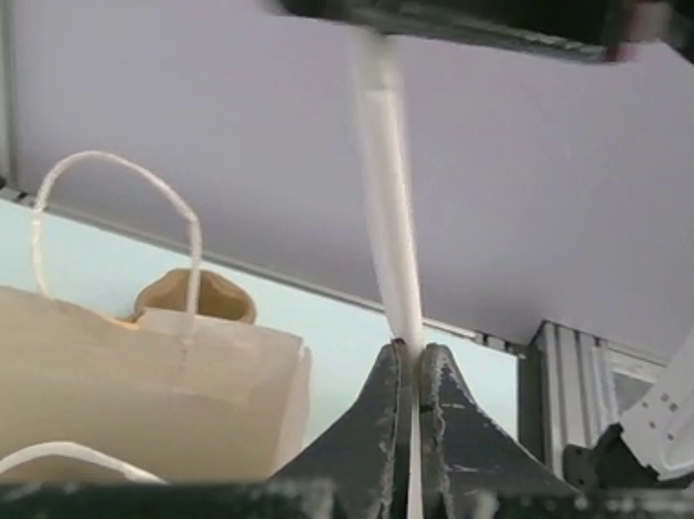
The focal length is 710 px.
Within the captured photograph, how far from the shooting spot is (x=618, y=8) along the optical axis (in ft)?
0.526

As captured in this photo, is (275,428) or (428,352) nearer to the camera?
(428,352)

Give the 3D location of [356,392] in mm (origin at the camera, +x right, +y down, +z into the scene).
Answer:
(11, 144, 772)

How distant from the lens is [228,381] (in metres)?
0.439

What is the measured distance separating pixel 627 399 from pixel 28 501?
913mm

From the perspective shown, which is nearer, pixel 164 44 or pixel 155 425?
pixel 155 425

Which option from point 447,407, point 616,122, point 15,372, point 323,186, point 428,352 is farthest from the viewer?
point 323,186

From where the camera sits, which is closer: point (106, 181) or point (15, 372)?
point (15, 372)

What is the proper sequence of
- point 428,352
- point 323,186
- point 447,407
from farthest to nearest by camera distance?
point 323,186, point 428,352, point 447,407

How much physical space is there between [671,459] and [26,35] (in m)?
0.806

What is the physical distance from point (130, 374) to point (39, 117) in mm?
576

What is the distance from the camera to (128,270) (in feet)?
2.755

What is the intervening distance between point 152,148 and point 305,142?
0.629 ft

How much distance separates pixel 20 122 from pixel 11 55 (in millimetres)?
85

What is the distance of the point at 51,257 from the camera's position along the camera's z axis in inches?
32.59

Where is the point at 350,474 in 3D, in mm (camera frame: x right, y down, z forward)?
(1, 25, 82)

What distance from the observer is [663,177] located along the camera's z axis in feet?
2.592

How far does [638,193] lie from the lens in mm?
807

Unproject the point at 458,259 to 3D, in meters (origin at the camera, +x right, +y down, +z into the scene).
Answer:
(0.143, 0.000, 0.903)

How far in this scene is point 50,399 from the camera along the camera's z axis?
0.450 meters

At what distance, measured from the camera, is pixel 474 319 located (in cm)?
95.0

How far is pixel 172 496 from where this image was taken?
0.115 feet

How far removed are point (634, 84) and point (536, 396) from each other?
1.237 ft
